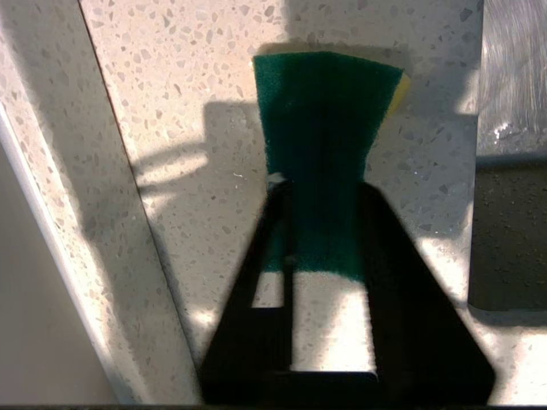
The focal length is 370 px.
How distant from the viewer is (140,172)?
19.2 centimetres

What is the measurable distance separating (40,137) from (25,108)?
0.011 metres

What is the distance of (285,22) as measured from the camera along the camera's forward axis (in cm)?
15.2

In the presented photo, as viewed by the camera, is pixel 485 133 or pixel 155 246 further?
pixel 485 133

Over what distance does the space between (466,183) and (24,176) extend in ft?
0.601

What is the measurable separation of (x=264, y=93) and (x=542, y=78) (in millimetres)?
294

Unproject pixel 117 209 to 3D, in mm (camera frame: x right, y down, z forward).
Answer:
(-74, 2, 179)

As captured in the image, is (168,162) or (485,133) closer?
(168,162)

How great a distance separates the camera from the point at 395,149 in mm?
159

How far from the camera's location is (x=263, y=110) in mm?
149

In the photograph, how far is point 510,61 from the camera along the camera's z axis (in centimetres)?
30.8

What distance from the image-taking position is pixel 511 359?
0.565 feet

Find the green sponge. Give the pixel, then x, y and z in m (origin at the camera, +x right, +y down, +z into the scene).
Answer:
(327, 114), at (0.021, -0.035, 0.143)

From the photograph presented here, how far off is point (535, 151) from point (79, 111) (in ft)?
1.182

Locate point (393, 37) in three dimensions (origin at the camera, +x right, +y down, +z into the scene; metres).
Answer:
(0.048, -0.066, 0.145)

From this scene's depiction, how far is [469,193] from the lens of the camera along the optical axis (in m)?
0.159

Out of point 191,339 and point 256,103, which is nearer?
point 256,103

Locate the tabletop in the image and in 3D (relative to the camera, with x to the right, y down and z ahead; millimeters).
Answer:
(184,69), at (-40, -61, 168)

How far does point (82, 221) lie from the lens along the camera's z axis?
159mm
